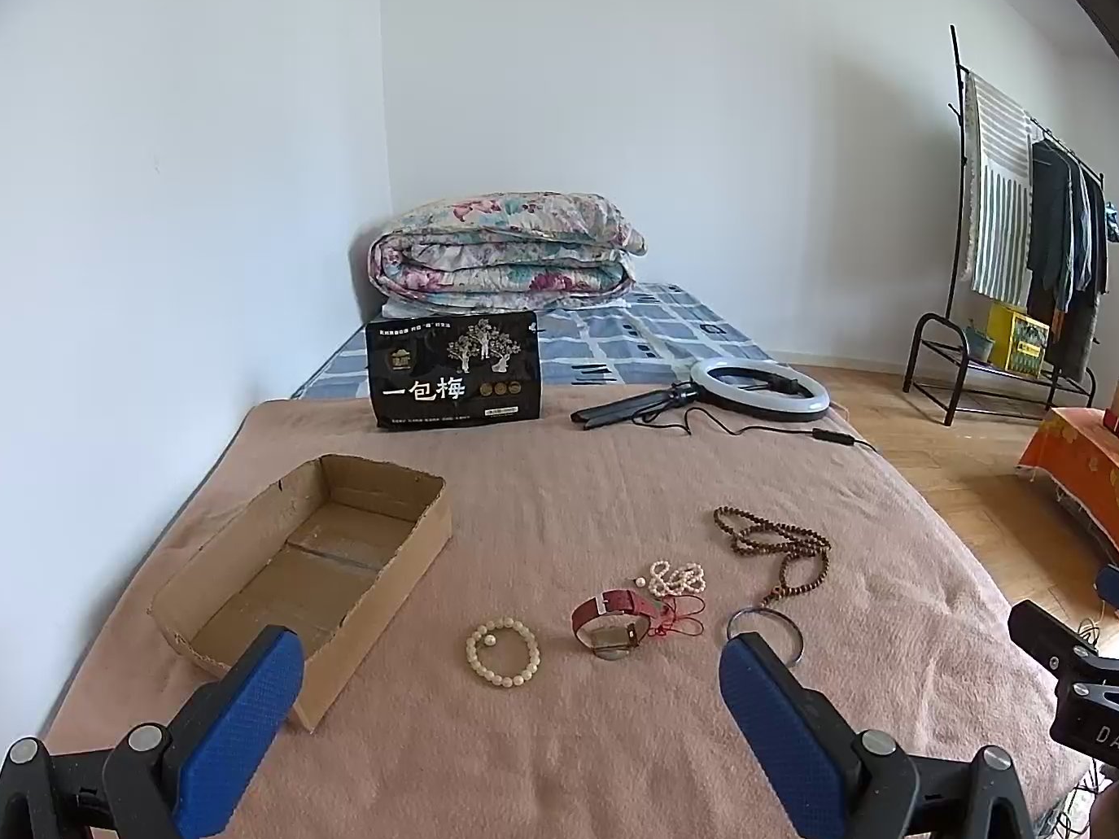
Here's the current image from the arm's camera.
Q: If this photo were printed on thin paper and viewed from the front, which side would the cardboard box at pixel [331, 547] be on, right or left?
A: left B: right
A: A
Q: Which side edge, right or left, could the cardboard box at pixel [331, 547] reach with the shorter sideways trip?
A: right B: left
A: B
